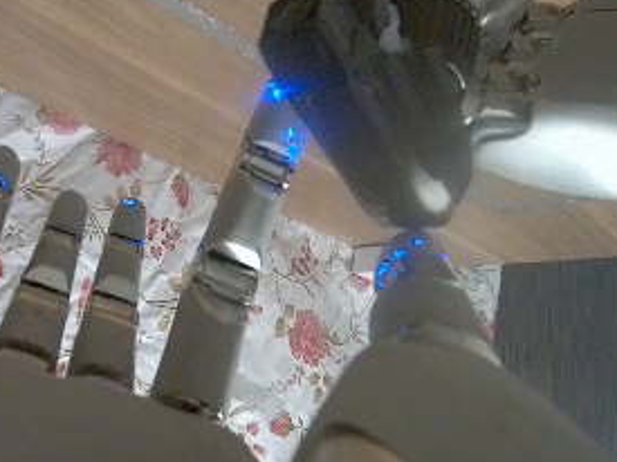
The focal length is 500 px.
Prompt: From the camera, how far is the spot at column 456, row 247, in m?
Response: It's roughly 0.876 metres from the lens.

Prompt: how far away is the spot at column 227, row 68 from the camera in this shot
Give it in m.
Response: Somewhere near 0.469 metres.

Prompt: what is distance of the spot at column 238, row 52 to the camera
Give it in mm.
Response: 448 millimetres, roughly.

